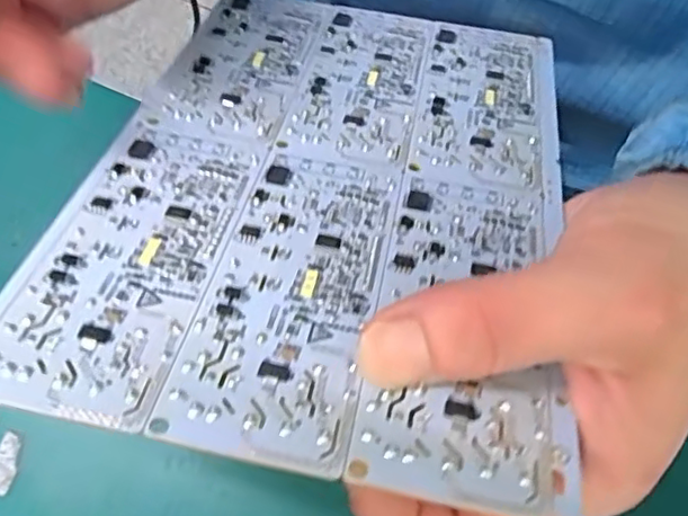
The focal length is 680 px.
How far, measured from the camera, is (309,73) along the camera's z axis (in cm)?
24.7

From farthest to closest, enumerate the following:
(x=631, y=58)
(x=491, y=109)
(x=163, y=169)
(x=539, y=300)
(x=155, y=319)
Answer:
(x=631, y=58)
(x=491, y=109)
(x=163, y=169)
(x=155, y=319)
(x=539, y=300)

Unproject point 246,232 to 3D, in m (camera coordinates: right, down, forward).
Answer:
(-0.027, -0.006, 0.184)

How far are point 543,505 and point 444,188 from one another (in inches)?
3.96

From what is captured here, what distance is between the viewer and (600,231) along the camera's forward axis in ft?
0.459

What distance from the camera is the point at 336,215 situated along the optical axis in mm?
192

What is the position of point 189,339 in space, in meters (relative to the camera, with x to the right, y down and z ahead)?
(-0.036, 0.019, 0.156)

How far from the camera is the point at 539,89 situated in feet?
0.821

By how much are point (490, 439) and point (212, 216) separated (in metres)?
0.095

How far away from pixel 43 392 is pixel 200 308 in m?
0.040

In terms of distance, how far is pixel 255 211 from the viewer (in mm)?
190

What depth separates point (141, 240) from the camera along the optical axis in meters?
0.178

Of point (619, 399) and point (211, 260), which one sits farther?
point (211, 260)

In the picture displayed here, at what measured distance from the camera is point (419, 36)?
273mm

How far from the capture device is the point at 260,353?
155 mm

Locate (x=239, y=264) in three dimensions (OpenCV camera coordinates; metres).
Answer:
(-0.027, 0.002, 0.175)

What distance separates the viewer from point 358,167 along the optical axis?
0.685 ft

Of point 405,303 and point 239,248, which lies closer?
point 405,303

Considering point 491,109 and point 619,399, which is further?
point 491,109

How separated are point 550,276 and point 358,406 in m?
0.049

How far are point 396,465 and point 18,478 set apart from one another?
194mm

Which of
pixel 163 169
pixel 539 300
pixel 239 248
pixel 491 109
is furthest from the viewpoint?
pixel 491 109

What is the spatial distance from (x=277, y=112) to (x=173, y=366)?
0.354 feet
